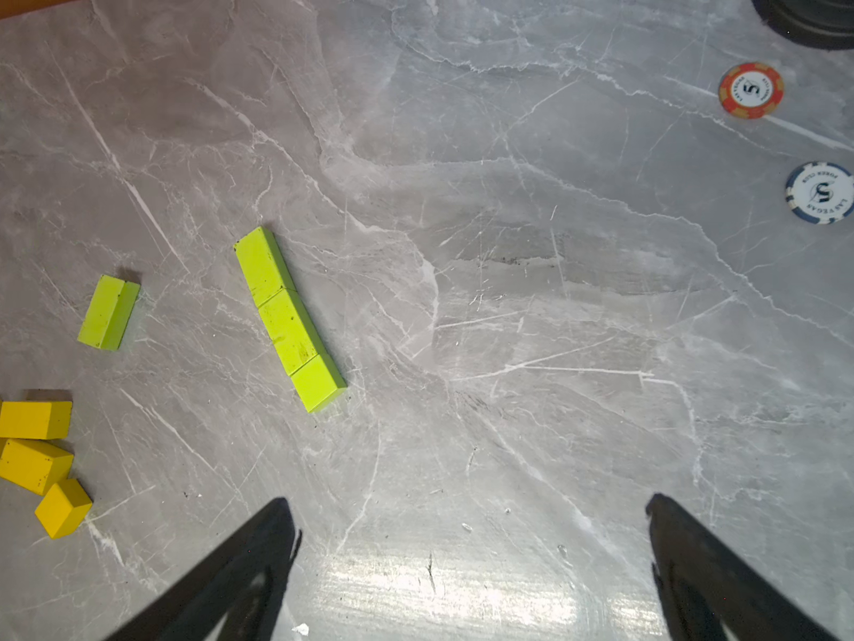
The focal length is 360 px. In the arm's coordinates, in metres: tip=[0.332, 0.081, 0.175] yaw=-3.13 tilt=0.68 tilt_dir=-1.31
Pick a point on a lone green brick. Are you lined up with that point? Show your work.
Lone green brick: at (109, 314)
Where the gripper would land if lowered vertically: (519, 437)
Error right in the image ≈ -0.367 m
Error up in the image ≈ 0.088 m
Image right, in the arm's axes = (cos(yaw), sin(yaw)) = (cos(-3.13), sin(-3.13)) = (-1.000, -0.012)
Image up, in the arm's axes = (-sin(yaw), cos(yaw)) = (0.012, -1.000)
Move = error right × image right + error up × image up = -0.367 × (-1.000, -0.012) + 0.088 × (0.012, -1.000) = (0.368, -0.084) m
New position = tip + move = (0.332, 0.081) + (0.368, -0.084) = (0.700, -0.003) m
Length of the move = √(0.368² + (-0.084)²) = 0.377 m
Lined up (within 0.02 m)? 0.377 ≥ 0.02, so no
